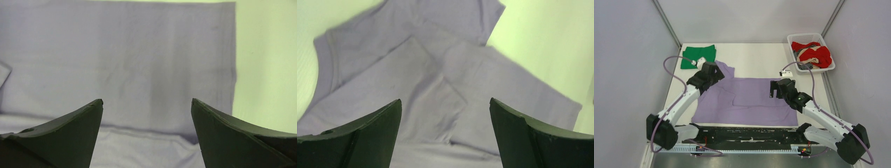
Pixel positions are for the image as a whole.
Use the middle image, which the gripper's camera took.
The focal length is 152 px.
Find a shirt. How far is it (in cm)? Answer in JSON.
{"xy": [437, 70], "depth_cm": 28.6}
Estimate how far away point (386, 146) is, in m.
0.109
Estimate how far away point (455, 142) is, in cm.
32.0
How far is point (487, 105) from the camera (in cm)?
34.0
